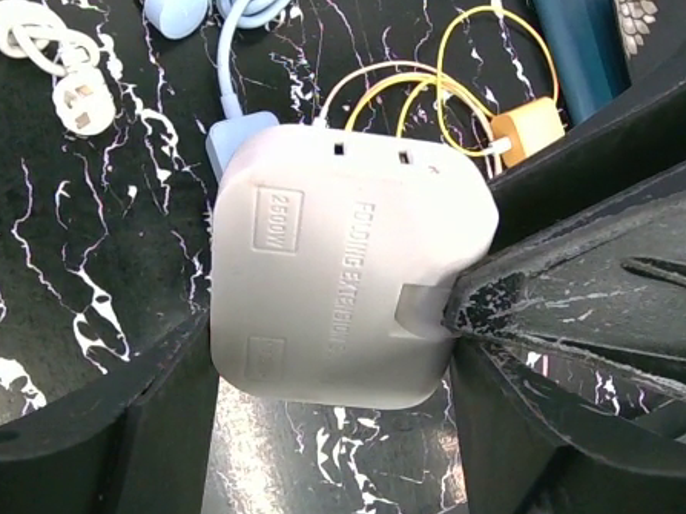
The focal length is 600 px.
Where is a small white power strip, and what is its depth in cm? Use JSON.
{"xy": [347, 233], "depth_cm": 11.5}
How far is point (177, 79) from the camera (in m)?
0.38
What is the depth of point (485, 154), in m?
0.44
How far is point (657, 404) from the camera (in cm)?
9.2
